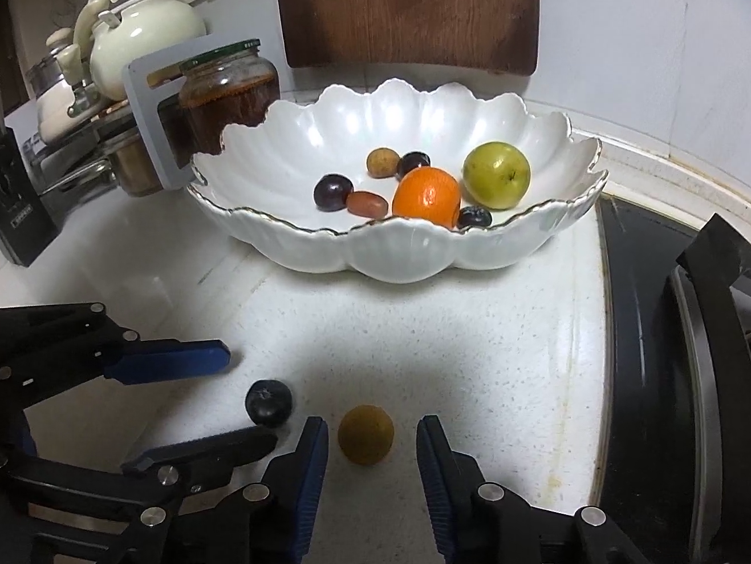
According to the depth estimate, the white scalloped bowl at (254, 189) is 24.6 cm from the camera.
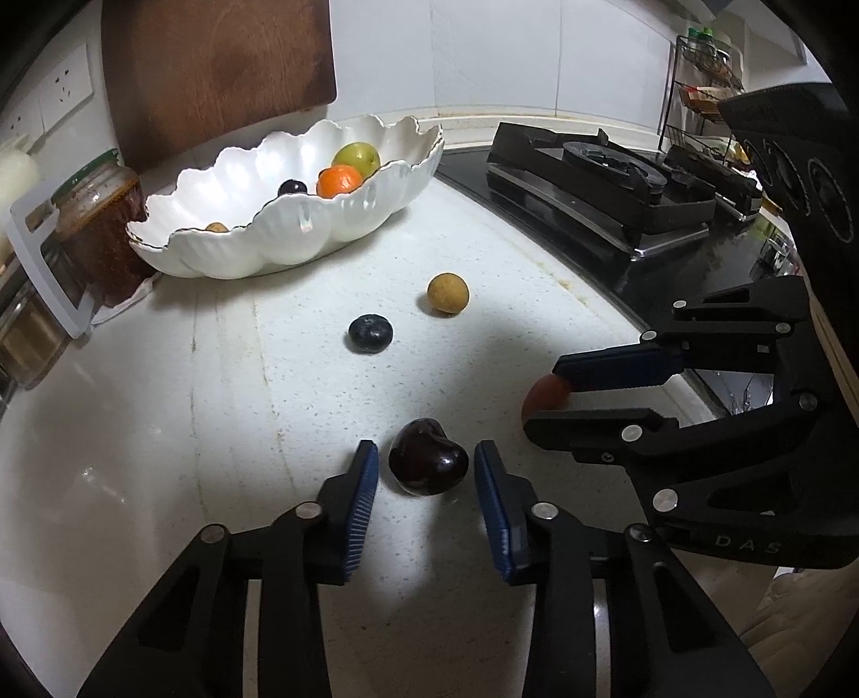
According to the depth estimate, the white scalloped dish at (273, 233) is 15.6 cm from the camera.
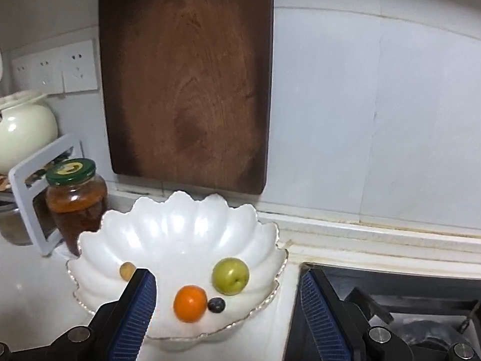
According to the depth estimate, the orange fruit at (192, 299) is 33.5 cm from the camera.
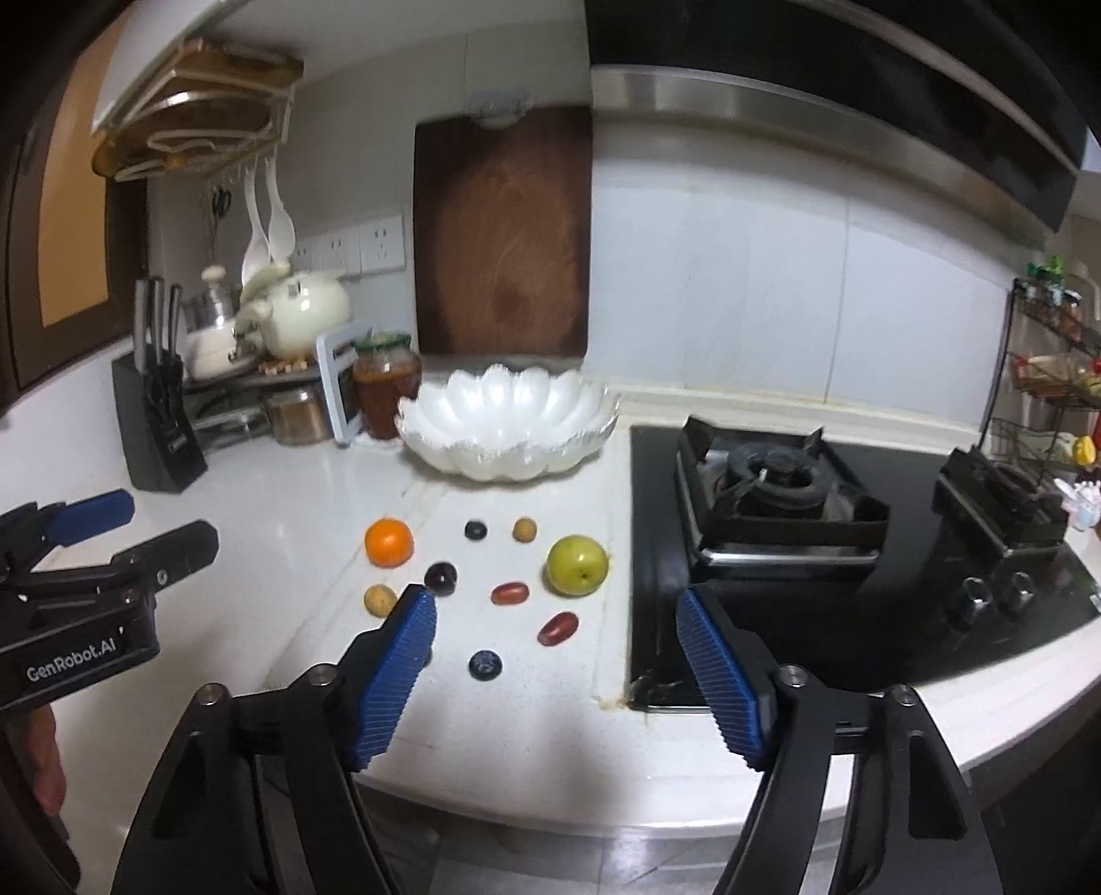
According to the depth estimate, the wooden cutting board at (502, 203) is 51.4 cm from the camera.
